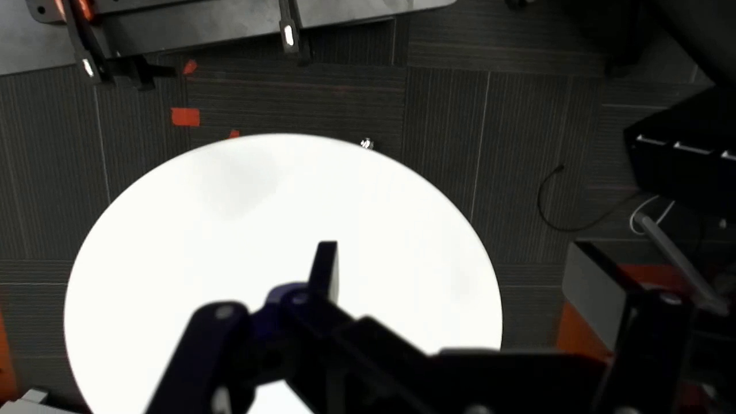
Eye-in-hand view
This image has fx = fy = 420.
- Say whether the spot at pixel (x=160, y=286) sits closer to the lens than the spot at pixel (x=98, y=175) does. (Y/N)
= Y.
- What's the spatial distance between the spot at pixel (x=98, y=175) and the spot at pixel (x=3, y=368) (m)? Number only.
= 0.77
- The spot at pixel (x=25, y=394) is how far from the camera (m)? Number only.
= 1.38
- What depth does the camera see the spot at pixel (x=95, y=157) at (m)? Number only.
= 1.29
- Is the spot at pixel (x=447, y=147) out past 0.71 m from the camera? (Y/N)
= Y.
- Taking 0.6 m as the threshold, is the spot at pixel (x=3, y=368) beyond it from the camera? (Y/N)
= Y.
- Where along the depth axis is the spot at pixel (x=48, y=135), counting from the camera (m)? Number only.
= 1.26
